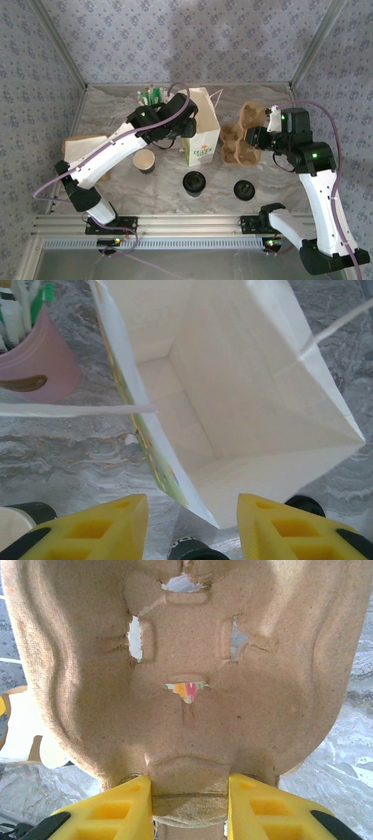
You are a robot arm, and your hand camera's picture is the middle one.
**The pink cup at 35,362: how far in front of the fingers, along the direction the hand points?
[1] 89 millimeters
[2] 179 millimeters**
2

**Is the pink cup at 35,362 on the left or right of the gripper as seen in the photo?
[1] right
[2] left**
2

